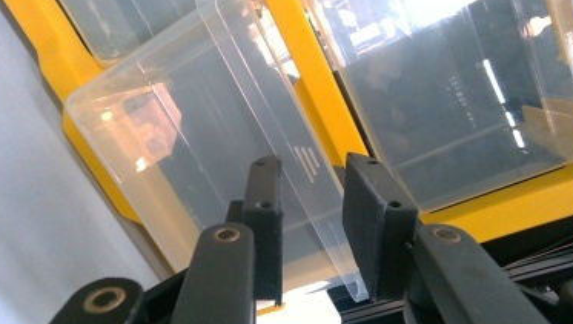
Give an estimate of the distance between the spot at pixel (559, 142) and the spot at pixel (539, 267). Answer in millimetres.
1297
Compared with the spot at pixel (440, 261), is the spot at pixel (39, 298) closer to the camera? (Y/N)
N
Length of the straight line joining the spot at pixel (440, 261) and the spot at pixel (23, 244), in millimetres?
137
